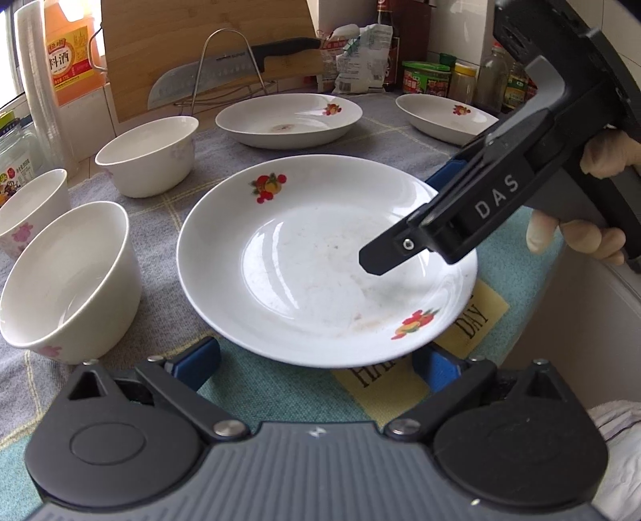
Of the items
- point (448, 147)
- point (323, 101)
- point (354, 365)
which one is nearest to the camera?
point (354, 365)

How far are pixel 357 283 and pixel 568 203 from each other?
0.420ft

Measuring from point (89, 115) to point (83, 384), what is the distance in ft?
1.55

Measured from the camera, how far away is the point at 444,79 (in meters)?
0.47

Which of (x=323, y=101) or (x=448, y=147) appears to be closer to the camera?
(x=448, y=147)

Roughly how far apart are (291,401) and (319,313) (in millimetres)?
49

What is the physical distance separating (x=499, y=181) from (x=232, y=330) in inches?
4.60

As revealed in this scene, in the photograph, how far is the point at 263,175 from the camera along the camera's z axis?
218 millimetres

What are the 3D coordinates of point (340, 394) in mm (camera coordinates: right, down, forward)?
(11, 58, 130)

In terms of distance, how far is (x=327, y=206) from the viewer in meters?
0.22

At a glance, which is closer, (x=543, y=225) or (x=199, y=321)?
(x=543, y=225)

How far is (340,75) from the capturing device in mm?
474

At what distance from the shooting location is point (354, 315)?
0.509ft

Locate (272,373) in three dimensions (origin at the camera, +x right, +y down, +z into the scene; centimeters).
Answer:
(-2.2, 5.0, 13.6)

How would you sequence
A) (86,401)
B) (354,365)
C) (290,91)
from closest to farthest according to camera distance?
(86,401)
(354,365)
(290,91)

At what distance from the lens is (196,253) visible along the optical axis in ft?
0.52

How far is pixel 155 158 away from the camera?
20.9 centimetres

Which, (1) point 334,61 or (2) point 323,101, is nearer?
(2) point 323,101

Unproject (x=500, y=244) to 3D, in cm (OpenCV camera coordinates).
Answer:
(14.6, -1.9, 20.5)

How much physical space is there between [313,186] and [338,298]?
0.10 m

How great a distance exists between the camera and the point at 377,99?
1.572 ft

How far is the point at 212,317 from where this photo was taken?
123 mm
